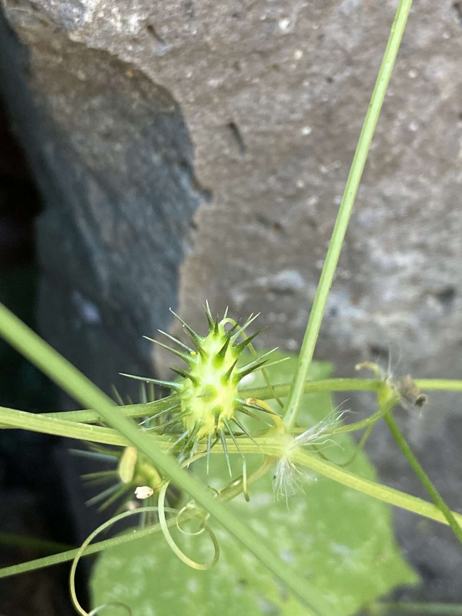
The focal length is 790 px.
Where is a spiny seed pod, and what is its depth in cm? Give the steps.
Position in the image: (209, 383)
Edge pixels: (189, 457), (226, 310)
Apparent span = √((226 − 189)² + (457 − 310)²) = 152 px
Real span ≈ 2.9 cm
Distance = focal length × real span ÷ apparent span = 790 × 2.9 ÷ 152 = 15.1 cm
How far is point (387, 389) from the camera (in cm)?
19.1
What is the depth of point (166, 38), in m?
0.195
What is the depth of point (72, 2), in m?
0.184
